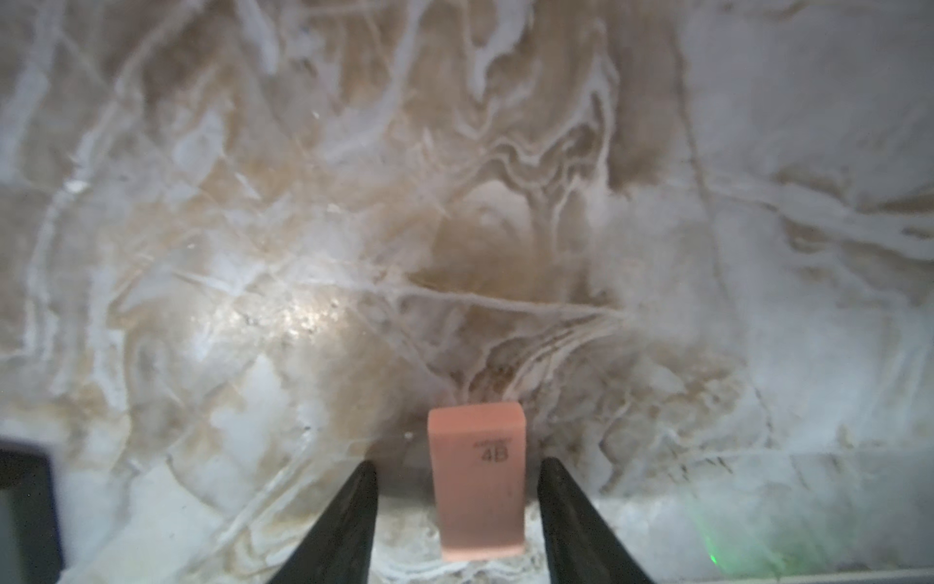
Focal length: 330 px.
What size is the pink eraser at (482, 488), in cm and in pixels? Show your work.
Real span ≈ 4.5 cm
Edge pixels: (475, 405), (488, 558)
Span in the image = sqrt((488 - 475)^2 + (558 - 405)^2) = 154 px
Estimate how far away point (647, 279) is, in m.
0.082
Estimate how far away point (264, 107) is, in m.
0.066
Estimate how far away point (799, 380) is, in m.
0.094
